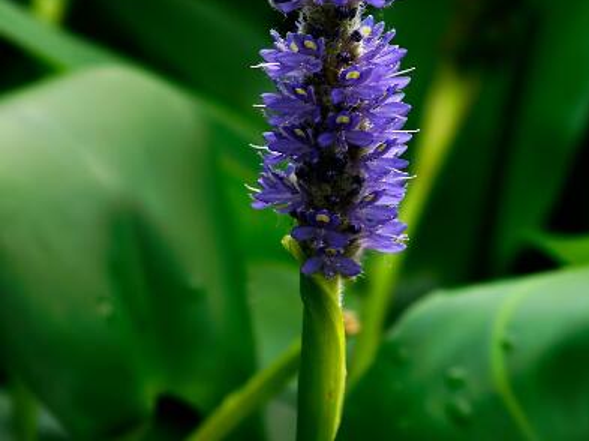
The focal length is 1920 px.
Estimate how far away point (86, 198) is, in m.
0.412
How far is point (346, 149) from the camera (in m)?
0.317
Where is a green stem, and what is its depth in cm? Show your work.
Position in the image: (412, 207)
Edge pixels: (349, 384), (457, 75)
Size in the image = sqrt((457 - 349)^2 + (384 - 75)^2) = 327 px
Actual size: about 9.6 cm
Distance = focal length * actual size / size in the image = 1920 * 9.6 / 327 = 56.4 cm
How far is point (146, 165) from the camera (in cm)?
42.9
